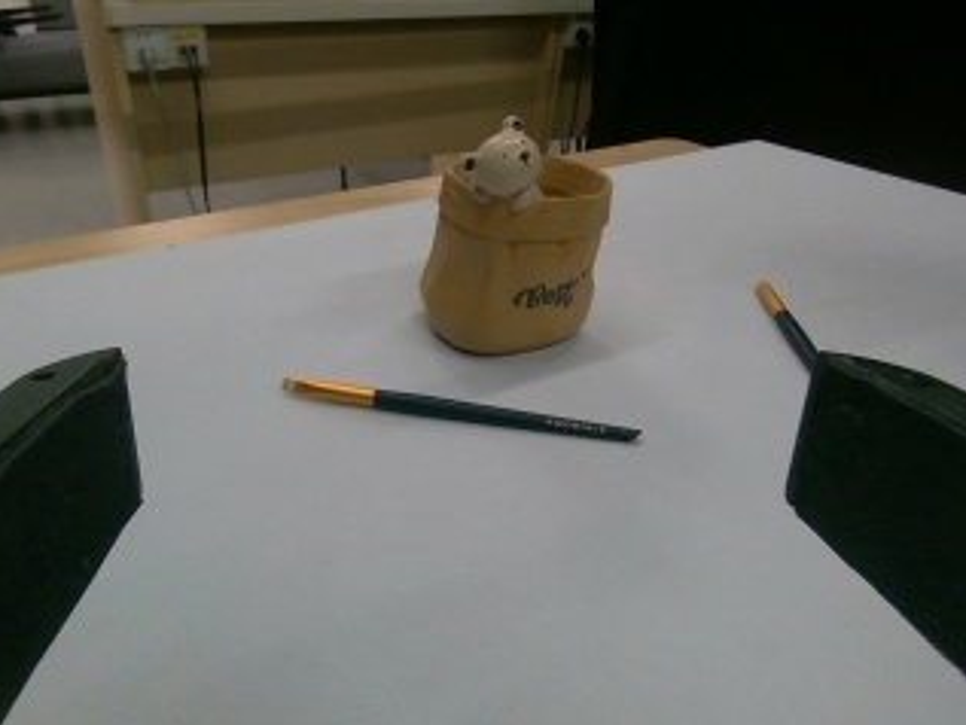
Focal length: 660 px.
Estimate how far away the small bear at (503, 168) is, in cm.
26.9
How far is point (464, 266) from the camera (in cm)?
30.0
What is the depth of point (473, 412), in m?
0.274
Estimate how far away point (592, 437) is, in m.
0.268
